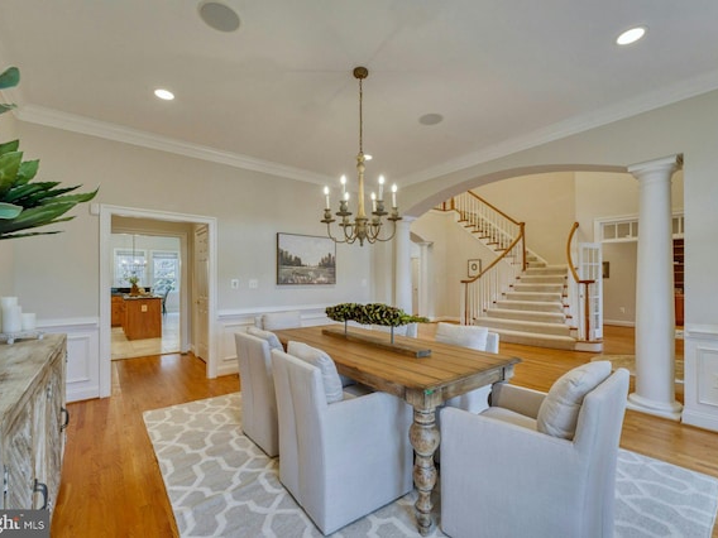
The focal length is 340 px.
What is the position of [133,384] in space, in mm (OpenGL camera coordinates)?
(-2637, -1355, -4047)

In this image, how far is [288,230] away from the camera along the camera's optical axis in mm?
4908

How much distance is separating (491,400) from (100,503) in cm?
242

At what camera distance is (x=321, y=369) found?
1784 millimetres

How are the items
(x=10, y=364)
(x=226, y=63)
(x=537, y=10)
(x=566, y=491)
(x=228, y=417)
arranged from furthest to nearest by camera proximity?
(x=228, y=417)
(x=226, y=63)
(x=537, y=10)
(x=10, y=364)
(x=566, y=491)

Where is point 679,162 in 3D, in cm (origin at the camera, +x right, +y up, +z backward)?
(279, 93, -289)

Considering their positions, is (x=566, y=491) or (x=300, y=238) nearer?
(x=566, y=491)

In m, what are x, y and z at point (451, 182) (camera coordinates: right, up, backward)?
(1.26, 1.17, -4.58)

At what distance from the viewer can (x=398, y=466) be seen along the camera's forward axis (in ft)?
6.33

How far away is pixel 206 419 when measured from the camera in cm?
306

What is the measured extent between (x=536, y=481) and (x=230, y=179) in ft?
14.3

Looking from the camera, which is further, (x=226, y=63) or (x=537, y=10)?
(x=226, y=63)

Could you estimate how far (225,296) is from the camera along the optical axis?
4369 millimetres

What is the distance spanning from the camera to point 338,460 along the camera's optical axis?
66.0 inches

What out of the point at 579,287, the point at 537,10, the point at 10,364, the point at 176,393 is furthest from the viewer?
the point at 579,287

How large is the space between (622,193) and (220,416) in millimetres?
8595

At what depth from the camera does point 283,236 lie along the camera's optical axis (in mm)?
4823

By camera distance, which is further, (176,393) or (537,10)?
(176,393)

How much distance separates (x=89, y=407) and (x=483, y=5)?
462 centimetres

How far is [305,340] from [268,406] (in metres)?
0.63

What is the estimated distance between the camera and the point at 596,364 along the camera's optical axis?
1.53 metres

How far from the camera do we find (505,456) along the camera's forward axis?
4.80ft

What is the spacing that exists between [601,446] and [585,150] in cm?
303
